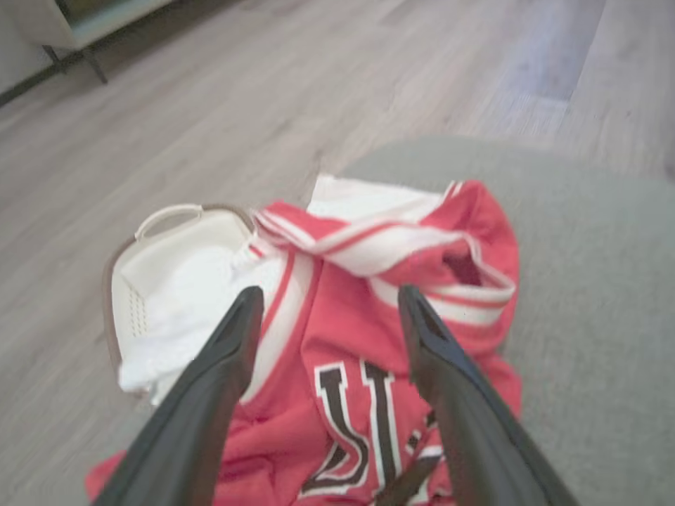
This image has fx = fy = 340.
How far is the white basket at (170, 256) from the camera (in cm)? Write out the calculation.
Actual span ≈ 25.9 cm
Opposite edges: (104, 323), (222, 204)
Span in the image = sqrt((222 - 104)^2 + (323 - 204)^2) = 168 px
Depth = focal length * actual span / span in the image = 340 * 25.9 / 168 = 52.4 cm
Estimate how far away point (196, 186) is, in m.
0.876
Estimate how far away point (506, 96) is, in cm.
92.3
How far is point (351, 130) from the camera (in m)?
0.922
